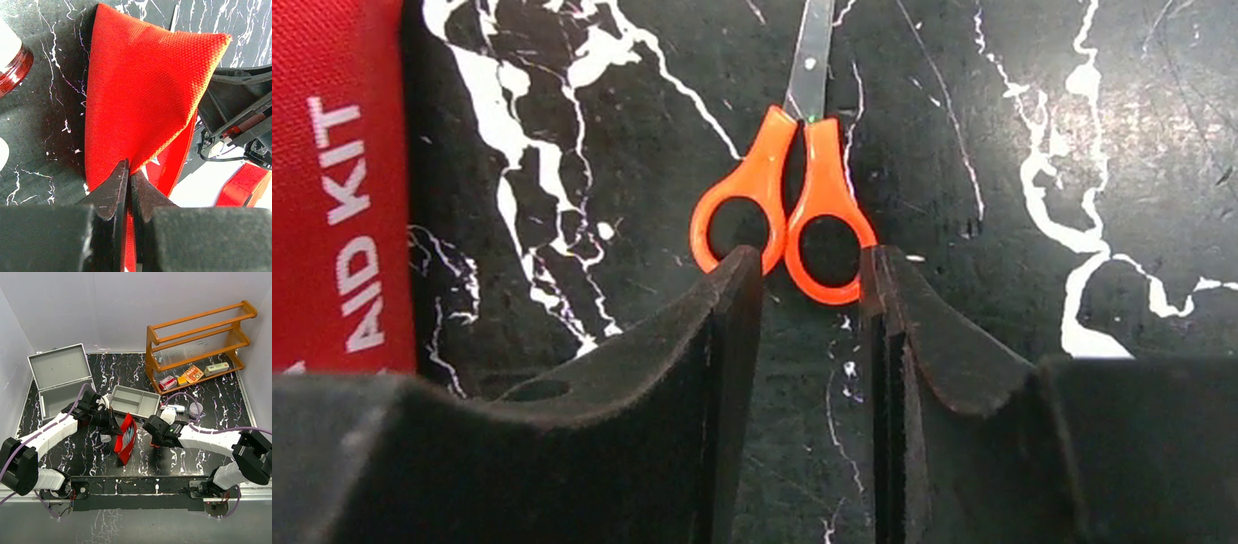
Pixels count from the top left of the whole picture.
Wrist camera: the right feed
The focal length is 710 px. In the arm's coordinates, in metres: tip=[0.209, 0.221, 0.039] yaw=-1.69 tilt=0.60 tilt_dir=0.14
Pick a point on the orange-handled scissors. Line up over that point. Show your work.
Orange-handled scissors: at (824, 169)
Spot straight below the gripper: (828, 218)
Offset right in the image ≈ 0.000 m
Offset up in the image ≈ 0.012 m
Image right, in the arm's axes = (cos(yaw), sin(yaw)) = (cos(-1.69), sin(-1.69)) = (-0.119, -0.993)
Image up, in the arm's axes = (-sin(yaw), cos(yaw)) = (0.993, -0.119)
Move = offset right × image right + offset up × image up = 0.000 × (-0.119, -0.993) + 0.012 × (0.993, -0.119) = (0.012, -0.001) m
Target = tip + move = (0.209, 0.221) + (0.012, -0.001) = (0.221, 0.220) m
Length of the move = √(0.012² + (-0.001)²) = 0.012 m
Lined up before the move (within 0.02 m)? 0.012 < 0.02, so yes
